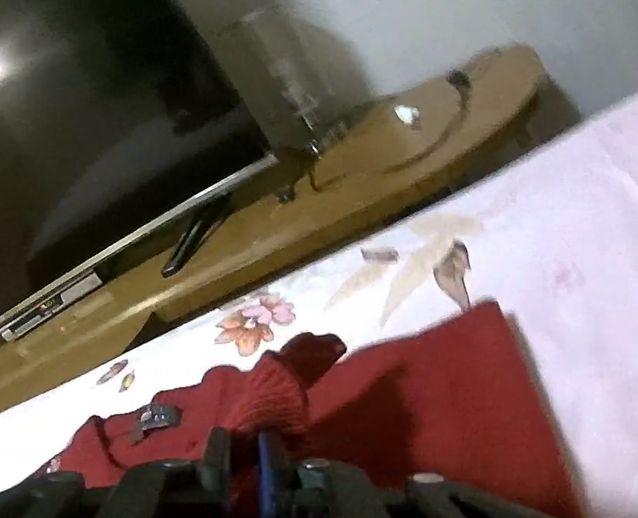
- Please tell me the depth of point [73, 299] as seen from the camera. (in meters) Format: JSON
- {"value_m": 0.899}
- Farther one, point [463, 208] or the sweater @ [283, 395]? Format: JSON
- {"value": "point [463, 208]"}
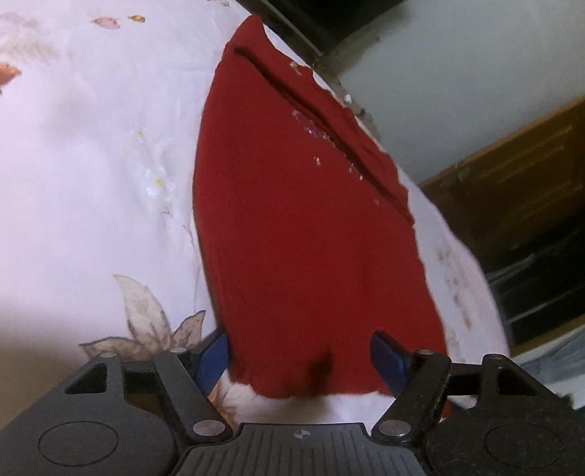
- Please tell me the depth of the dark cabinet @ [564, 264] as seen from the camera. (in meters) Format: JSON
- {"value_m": 2.444}
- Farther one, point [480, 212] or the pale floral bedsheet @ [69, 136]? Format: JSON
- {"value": "point [480, 212]"}
